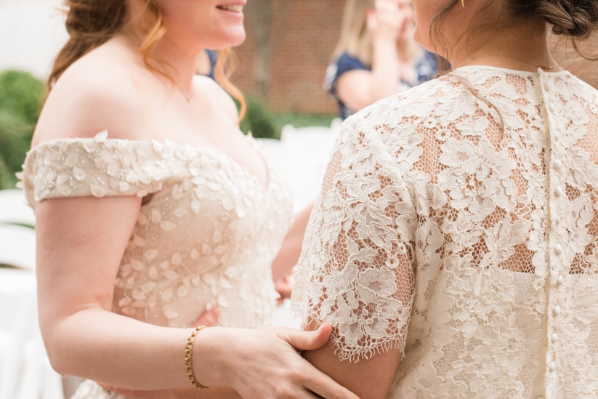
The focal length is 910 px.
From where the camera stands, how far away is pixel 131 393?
72.1 inches

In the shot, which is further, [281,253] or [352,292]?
[281,253]

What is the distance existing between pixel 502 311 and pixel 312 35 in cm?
1590

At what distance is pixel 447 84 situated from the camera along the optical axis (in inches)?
52.6

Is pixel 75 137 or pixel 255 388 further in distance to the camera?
pixel 75 137

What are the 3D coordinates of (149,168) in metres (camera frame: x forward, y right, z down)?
(1.74, -0.28, -0.06)

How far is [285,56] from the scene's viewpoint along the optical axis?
17082 mm

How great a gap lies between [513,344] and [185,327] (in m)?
0.77

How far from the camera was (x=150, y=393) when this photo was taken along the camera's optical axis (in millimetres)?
1760

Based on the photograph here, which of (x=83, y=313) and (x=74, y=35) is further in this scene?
(x=74, y=35)

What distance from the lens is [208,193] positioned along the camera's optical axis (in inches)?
72.7

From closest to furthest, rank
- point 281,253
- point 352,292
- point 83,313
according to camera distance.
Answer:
1. point 352,292
2. point 83,313
3. point 281,253

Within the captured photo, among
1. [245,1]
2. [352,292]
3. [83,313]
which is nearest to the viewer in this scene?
[352,292]

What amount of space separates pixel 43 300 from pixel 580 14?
105cm

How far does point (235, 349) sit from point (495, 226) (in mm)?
444

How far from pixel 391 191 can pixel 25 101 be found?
11.0m

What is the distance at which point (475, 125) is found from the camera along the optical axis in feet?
4.22

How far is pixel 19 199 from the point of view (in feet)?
17.8

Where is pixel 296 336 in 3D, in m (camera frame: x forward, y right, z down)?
(1.33, 0.00, 0.20)

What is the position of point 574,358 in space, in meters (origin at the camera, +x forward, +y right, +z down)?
(1.38, 0.42, 0.24)

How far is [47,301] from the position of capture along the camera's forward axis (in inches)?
65.5

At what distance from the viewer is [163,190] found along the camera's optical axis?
5.92 feet

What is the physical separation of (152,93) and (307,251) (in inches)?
26.6
